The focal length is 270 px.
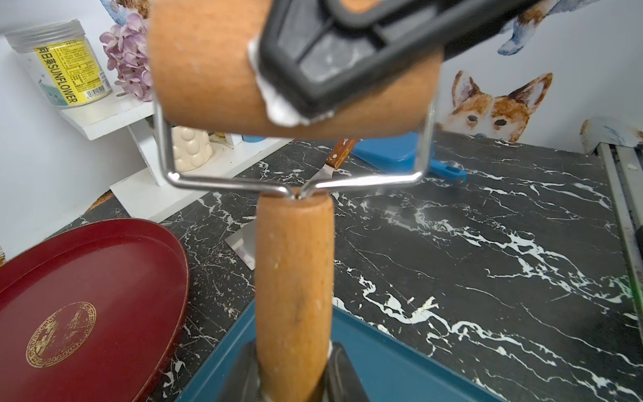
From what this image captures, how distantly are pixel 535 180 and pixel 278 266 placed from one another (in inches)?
19.57

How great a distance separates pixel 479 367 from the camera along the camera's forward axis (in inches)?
9.95

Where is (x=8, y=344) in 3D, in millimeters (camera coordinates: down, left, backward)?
(150, 349, -264)

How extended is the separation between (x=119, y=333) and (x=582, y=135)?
2.469 ft

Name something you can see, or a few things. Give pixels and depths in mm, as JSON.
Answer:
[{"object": "drum", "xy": [210, 64], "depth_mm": 56}, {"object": "wooden roller", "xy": [294, 282], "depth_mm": 68}]

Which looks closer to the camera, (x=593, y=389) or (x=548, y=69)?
(x=593, y=389)

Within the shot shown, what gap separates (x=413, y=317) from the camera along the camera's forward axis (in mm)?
285

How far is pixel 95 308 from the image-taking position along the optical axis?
29.5 centimetres

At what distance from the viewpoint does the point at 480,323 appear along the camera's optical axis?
28.0 cm

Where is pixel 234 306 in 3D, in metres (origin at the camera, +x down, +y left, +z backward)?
(0.113, 0.101, -0.298)

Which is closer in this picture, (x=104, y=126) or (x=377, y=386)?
(x=377, y=386)

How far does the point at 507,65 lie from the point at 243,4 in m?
0.594

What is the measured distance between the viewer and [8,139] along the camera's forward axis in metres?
0.350

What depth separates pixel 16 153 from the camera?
0.360 metres

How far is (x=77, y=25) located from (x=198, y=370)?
42.9cm

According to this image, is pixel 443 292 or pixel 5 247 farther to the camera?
pixel 5 247

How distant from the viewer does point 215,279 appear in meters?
0.325

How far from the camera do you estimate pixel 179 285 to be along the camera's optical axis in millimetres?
316
